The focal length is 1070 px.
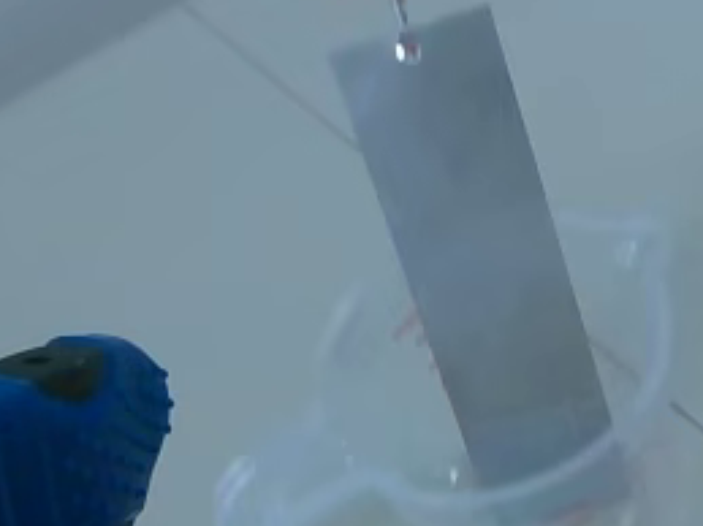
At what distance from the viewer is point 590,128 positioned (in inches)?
17.38

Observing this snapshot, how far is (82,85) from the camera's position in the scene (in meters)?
0.583

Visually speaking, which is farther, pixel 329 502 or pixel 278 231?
pixel 278 231

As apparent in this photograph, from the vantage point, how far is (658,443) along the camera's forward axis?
12.92 inches

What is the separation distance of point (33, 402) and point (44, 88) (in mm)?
526

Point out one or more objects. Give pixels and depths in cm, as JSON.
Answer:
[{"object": "plate", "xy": [487, 286], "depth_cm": 29.2}]

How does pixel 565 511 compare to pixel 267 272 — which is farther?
pixel 267 272

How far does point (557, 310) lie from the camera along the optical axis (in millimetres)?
290

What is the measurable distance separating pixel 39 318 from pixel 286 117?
14.2 cm

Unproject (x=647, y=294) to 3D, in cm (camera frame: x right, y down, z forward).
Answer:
(10.5, 1.1, 37.0)

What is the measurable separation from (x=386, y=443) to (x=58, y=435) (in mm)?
226

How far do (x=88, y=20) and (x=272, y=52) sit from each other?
0.239 m

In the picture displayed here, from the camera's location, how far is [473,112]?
0.280m

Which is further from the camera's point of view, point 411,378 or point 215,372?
point 215,372

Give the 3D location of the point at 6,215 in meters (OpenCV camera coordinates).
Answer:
(-0.159, -0.021, 0.524)

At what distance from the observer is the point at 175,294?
1.472 feet

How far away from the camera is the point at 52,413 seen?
0.317 feet

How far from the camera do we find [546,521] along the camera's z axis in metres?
0.263
